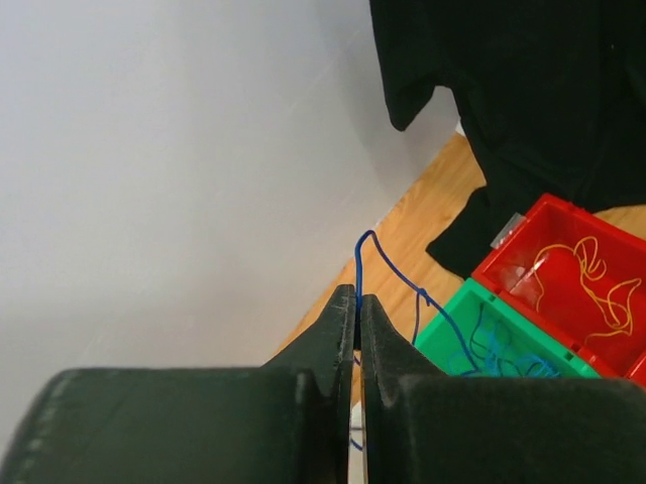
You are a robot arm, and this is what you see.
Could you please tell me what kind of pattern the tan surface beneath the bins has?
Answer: Light wood grain
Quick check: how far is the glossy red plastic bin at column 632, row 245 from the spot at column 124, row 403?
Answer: The Euclidean distance from the glossy red plastic bin at column 632, row 245 to the spot at column 124, row 403 measures 44.7 centimeters.
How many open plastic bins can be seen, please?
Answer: There are two open plastic bins.
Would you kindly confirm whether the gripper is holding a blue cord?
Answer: Yes, a blue cord is held between the gripper's fingers.
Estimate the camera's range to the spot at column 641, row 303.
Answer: In camera coordinates, the spot at column 641, row 303 has a depth of 40.3 centimeters.
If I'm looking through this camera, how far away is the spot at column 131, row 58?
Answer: From the lens, the spot at column 131, row 58 is about 39.4 centimeters away.
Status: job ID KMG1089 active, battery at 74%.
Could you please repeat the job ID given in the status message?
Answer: KMG1089
